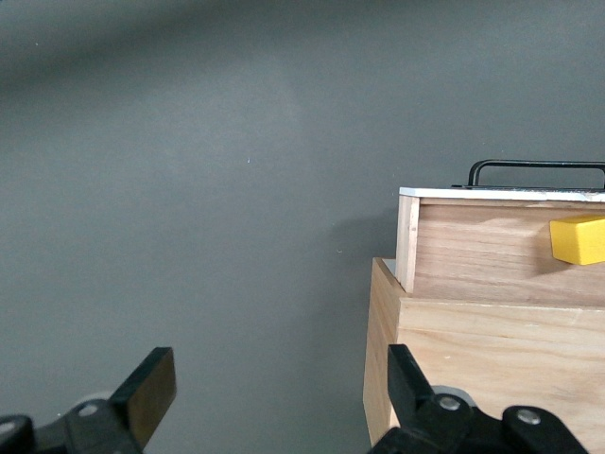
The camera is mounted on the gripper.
Determine the left-right offset of the block seen at [577, 235] from the fingertips.
32.4 centimetres right
Report the distance the block seen at [577, 235] lies ahead of the fingertips along the gripper's heading.
26.0 centimetres
Say whether I should move up or down, in my camera's view, to point at the block seen at [577, 235].
Up
